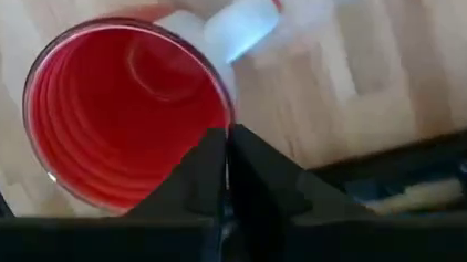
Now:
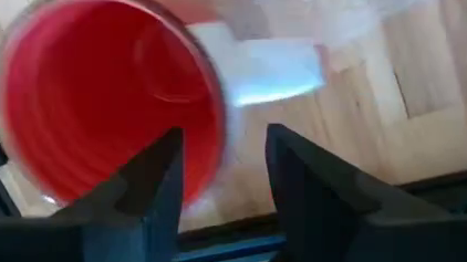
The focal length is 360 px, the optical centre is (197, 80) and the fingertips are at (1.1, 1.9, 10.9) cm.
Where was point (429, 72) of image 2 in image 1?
[376, 52]
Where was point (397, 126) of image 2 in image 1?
[349, 102]
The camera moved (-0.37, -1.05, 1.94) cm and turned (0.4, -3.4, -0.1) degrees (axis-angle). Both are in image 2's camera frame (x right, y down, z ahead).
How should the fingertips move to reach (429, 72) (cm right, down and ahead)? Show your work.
In image 1: (376, 52)
Lens distortion: small
Corrected for the turn = (376, 52) rotated by (-0.4, 3.4, 0.1) degrees = (403, 54)
Disparity in x = 403 - 429 = -26 px
Pixels from centre = 403 - 197 = 206 px
Depth = (focal length × move right - pixels from centre × move ahead) / disparity = (360 × (-0.37) - 206 × 1.94) / (-26) = (-133.2 - 399.64) / (-26) = -532.84 / (-26) = 20.5 cm
Right of the camera ≈ 13.4 cm
Down from the camera ≈ -0.5 cm
From the fingertips = (right, down, depth) - fingertips = (13.4, -0.5, 20.5) - (1.1, 1.9, 10.9) = (12.3, -2.4, 9.6) cm
Between the fingers? no
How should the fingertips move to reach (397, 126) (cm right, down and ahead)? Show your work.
In image 1: (349, 102)
Lens distortion: small
Corrected for the turn = (349, 102) rotated by (-0.4, 3.4, 0.1) degrees = (375, 105)
Disparity in x = 375 - 397 = -22 px
Pixels from centre = 375 - 197 = 178 px
Depth = (focal length × move right - pixels from centre × move ahead) / disparity = (360 × (-0.37) - 178 × 1.94) / (-22) = (-133.2 - 345.32) / (-22) = -478.52 / (-22) = 21.8 cm
Right of the camera = (x - centre x) × depth / focal length = (397 - 197) × 21.8 / 360 = 12.1 cm
Down from the camera = (y - centre y) × depth / focal length = (126 - 80) × 21.8 / 360 = 2.8 cm
From the fingertips = (right, down, depth) - fingertips = (12.1, 2.8, 21.8) - (1.1, 1.9, 10.9) = (11.0, 0.9, 10.9) cm
Between the fingers? no
